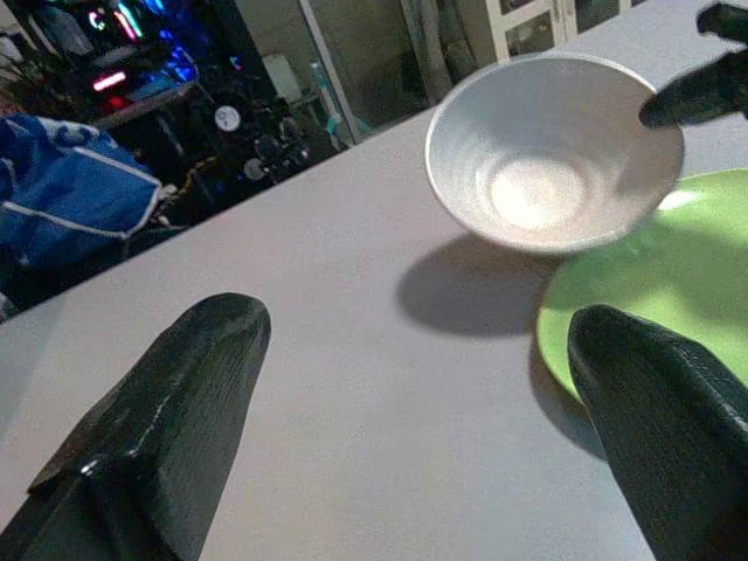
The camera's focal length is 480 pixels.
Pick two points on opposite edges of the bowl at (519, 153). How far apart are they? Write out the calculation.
True span ≈ 15.6 cm
Edges: (426, 153), (683, 153)
Apparent span = 683 - 426 = 257 px
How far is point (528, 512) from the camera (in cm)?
21.2
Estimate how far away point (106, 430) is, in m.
0.059
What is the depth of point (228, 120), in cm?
94.7
